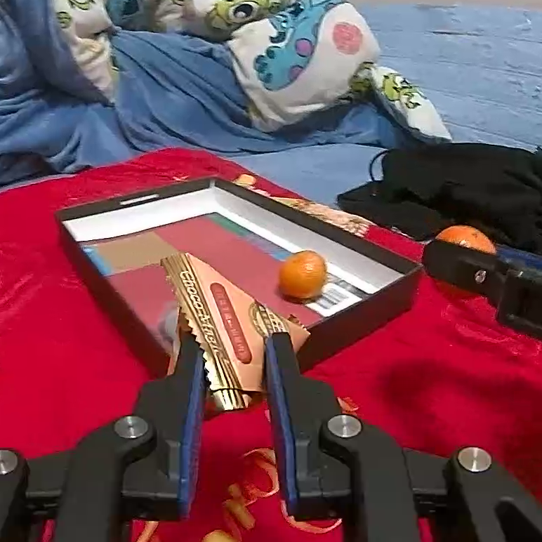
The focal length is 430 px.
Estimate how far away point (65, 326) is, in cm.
31.7
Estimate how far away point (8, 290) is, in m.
0.37
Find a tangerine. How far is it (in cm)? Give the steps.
Pixel: (305, 269)
Endpoints: (302, 250), (302, 300)
Size in the image = 300 - 250 = 50 px
Actual size ≈ 3.9 cm
Distance = focal length * actual size / size in the image = 430 * 3.9 / 50 = 33.5 cm
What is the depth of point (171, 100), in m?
0.90
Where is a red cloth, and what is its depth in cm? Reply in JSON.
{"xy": [441, 376], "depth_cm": 25.2}
